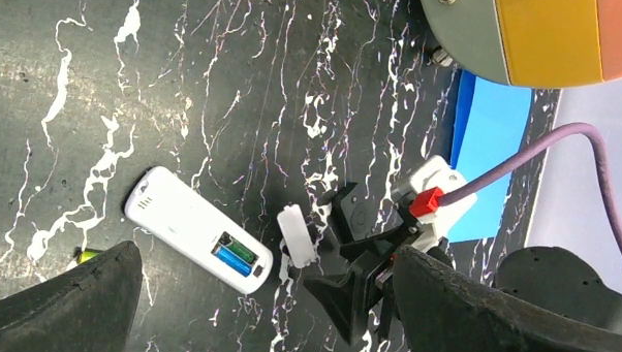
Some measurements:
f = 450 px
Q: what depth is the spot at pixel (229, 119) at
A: Depth: 37.0 cm.
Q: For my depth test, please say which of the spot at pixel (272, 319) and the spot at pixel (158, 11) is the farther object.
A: The spot at pixel (272, 319) is further.
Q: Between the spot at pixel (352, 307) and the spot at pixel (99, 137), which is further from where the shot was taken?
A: Farther: the spot at pixel (352, 307)
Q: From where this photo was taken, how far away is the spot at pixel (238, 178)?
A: Roughly 38.2 cm from the viewpoint.
